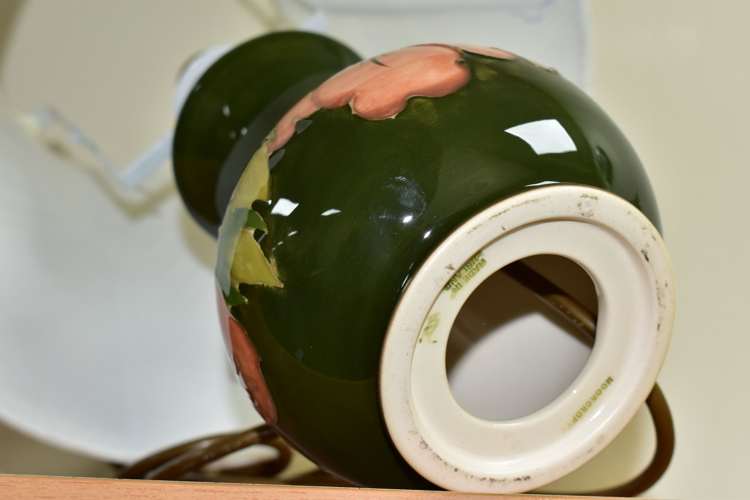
What's the distance to the point at (394, 380) from the camera position?
[a] 94.8 centimetres
[b] 26.7 centimetres
[c] 50.4 centimetres
Answer:
[b]
Is the moorcroft pottery vase farther from the camera than the circular hole in base, or is it the other way around?
[a] the circular hole in base
[b] the moorcroft pottery vase
Answer:
[a]
Which one is deeper in the image, the point at (16, 368) or the vase body?
[a] the vase body
[b] the point at (16, 368)
Answer:
[b]
Compared with the point at (481, 406), is the point at (461, 127) closer to the camera?
[a] Yes
[b] No
Answer:
[a]
I need the actual distance from the moorcroft pottery vase at pixel (413, 249) to the point at (16, 368), not the on-screen one.
[a] 29.8 centimetres
[b] 47.5 centimetres
Answer:
[a]
Not the pixel distance, the real one: how far is the vase body at pixel (385, 234) from the circular hole in base at pixel (517, 342)?
[a] 13.0 centimetres
[b] 18.8 centimetres
[c] 9.0 centimetres
Answer:
[c]
Determine the distance from the point at (461, 127) to the point at (394, 380).
[a] 12.8 centimetres
[b] 8.8 centimetres
[c] 4.2 centimetres
[d] 6.1 centimetres
Answer:
[b]
